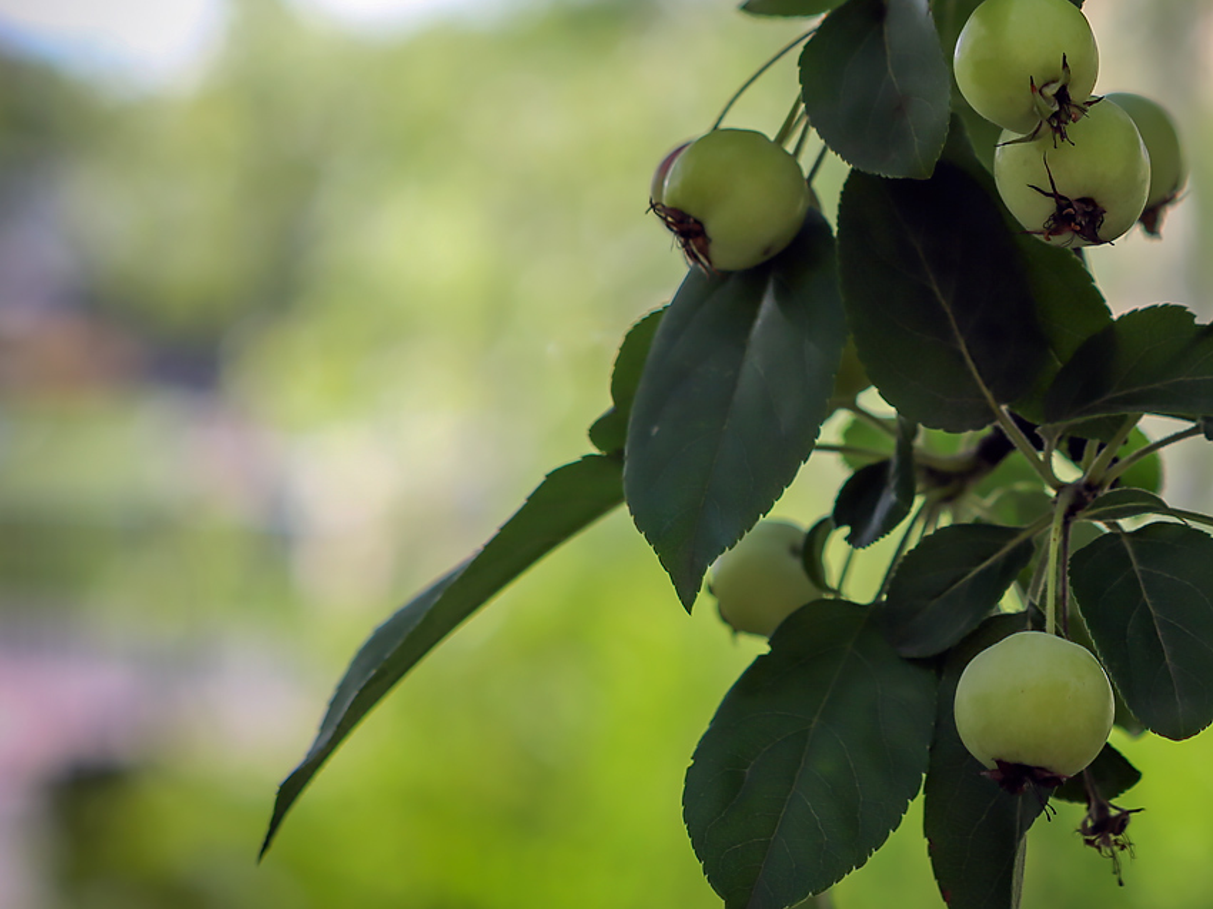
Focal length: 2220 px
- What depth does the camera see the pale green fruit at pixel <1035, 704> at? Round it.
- 11 inches
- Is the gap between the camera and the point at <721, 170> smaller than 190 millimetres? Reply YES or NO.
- NO
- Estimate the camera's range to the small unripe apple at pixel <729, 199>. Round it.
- 12 inches
